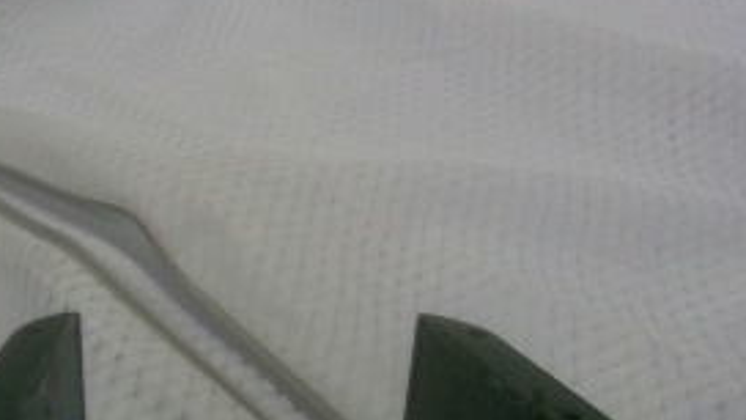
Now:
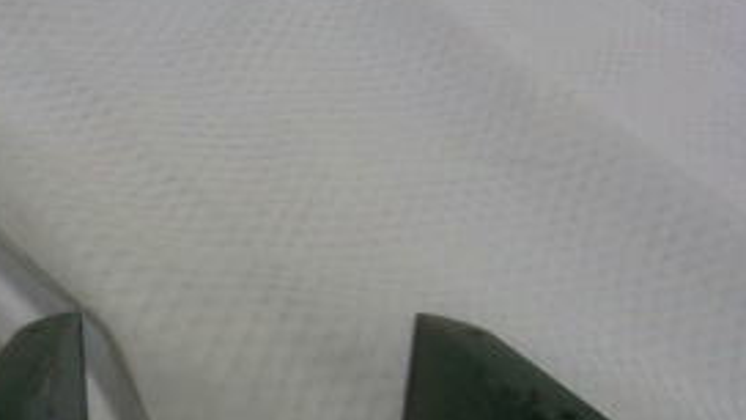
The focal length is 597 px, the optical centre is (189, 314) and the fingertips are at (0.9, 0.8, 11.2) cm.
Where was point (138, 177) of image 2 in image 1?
[135, 128]
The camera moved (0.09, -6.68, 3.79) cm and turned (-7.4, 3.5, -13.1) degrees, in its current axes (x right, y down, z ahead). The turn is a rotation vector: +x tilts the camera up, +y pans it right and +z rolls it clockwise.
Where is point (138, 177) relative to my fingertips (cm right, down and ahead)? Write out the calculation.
Match in image 1: (135, 128)
Lens distortion: small
Without the rotation = (135, 128) rotated by (7.4, -3.5, 13.1) degrees = (150, 26)
Parallax in y = 26 − 177 = -151 px
Pixels from centre = 26 − 314 = -288 px
Depth = (focal length × move down − pixels from centre × move ahead) ÷ parallax = (597 × (-6.68) − (-288) × 3.79) ÷ (-151) = (-3987.96 − (-1091.52)) ÷ (-151) = -2896.44 ÷ (-151) = 19.2 cm
Right of the camera = (x − centre x) × depth ÷ focal length = (138 − 189) × 19.2 ÷ 597 = -1.6 cm
Down from the camera = (y − centre y) × depth ÷ focal length = (177 − 314) × 19.2 ÷ 597 = -4.4 cm
From the fingertips = (right, down, depth) − fingertips = (-1.6, -4.4, 19.2) − (0.9, 0.8, 11.2) = (-2.5, -5.2, 8.0) cm
Between the fingers? no
